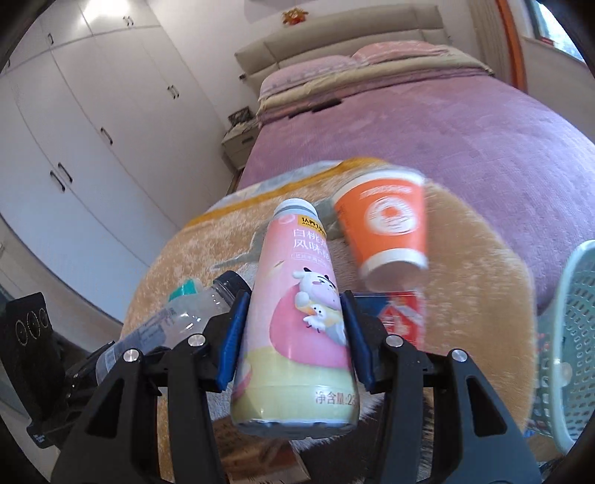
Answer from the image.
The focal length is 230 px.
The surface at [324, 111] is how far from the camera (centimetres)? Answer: 111.4
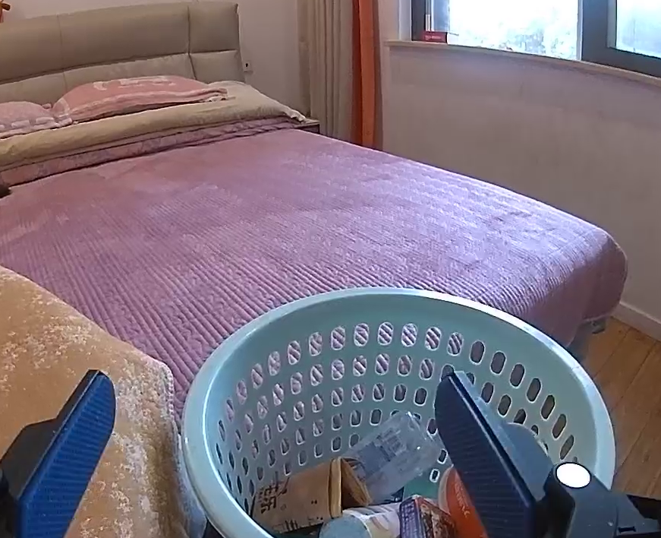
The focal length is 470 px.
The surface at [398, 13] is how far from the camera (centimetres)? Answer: 205.6
